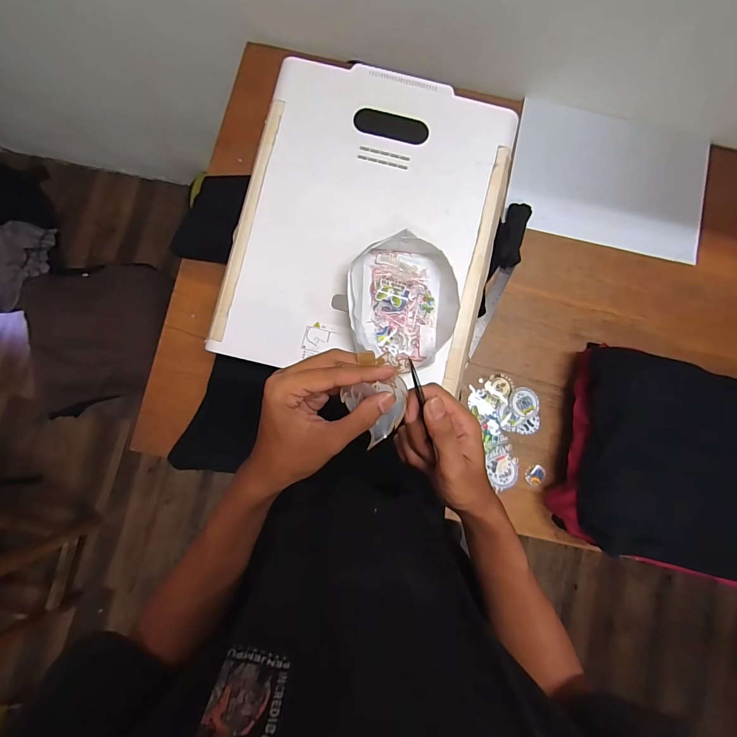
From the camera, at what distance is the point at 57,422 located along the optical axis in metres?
1.39

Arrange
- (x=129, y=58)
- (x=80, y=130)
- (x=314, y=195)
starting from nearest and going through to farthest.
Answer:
(x=314, y=195) < (x=129, y=58) < (x=80, y=130)

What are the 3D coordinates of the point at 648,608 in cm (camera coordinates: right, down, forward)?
(112.8, 96.7, 146.2)

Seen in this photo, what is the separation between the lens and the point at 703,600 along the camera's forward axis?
1437 mm

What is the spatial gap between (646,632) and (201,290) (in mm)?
2018

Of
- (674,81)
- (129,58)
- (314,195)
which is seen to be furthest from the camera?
(129,58)

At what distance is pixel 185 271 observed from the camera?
72.2 cm

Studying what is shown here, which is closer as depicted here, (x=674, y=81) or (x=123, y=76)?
(x=674, y=81)

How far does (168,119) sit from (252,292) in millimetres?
1514

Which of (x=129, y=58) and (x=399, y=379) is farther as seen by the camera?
(x=129, y=58)

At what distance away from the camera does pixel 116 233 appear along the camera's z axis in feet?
5.17

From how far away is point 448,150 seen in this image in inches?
22.94

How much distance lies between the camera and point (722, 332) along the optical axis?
2.551ft

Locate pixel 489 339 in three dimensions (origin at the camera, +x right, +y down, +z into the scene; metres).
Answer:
(0.246, -0.060, 0.734)

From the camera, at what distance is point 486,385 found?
732 mm

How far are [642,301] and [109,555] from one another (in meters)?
1.91

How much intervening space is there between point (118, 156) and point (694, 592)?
9.871 ft

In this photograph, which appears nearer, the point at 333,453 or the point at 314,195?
the point at 333,453

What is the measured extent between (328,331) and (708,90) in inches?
37.88

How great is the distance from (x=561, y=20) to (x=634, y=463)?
971 mm

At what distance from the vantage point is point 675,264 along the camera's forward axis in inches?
29.75

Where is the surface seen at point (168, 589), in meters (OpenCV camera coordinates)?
(-0.175, 0.194, 0.318)

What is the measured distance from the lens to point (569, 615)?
1431 mm
